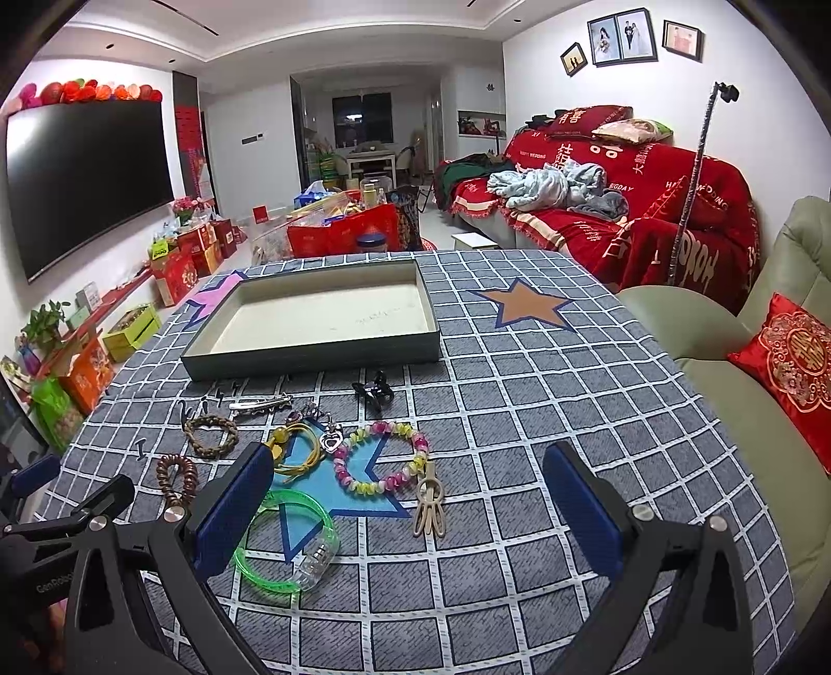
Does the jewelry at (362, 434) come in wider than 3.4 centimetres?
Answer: Yes
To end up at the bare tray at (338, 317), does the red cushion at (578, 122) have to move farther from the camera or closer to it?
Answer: Closer
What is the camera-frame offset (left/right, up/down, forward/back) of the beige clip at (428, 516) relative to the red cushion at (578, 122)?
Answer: Left by 111 centimetres; down by 163 centimetres; back by 126 centimetres
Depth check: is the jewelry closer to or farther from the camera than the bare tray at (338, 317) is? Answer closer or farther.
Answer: Closer
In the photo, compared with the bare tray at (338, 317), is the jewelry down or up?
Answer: Down
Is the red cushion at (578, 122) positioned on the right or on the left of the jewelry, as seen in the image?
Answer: Right
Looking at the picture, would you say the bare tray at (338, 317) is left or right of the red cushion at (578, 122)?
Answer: Left
